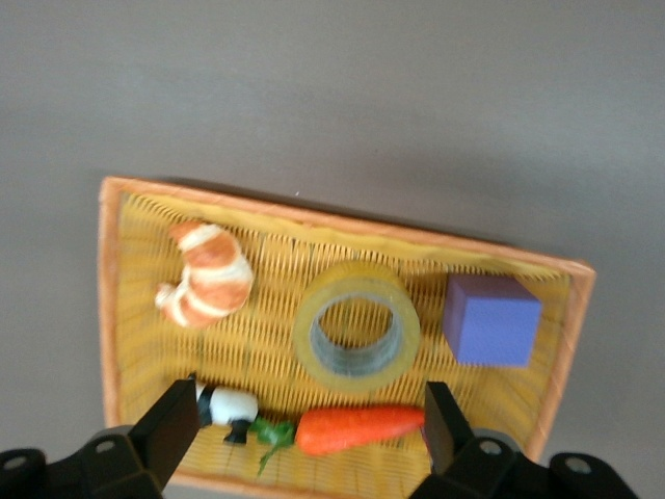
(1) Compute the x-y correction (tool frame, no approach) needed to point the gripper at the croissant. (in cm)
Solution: About 9.2 centimeters left and 1.8 centimeters up.
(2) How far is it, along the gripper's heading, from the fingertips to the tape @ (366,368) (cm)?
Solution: Around 20.5 centimeters forward.
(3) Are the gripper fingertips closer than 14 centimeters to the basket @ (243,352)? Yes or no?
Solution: no
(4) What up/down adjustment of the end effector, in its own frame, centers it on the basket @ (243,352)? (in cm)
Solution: Shift 6.1 centimeters down.
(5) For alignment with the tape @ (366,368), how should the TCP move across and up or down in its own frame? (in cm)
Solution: Shift 3.8 centimeters right and 6.2 centimeters down.
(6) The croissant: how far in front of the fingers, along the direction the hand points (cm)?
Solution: About 17.5 centimeters along the axis.
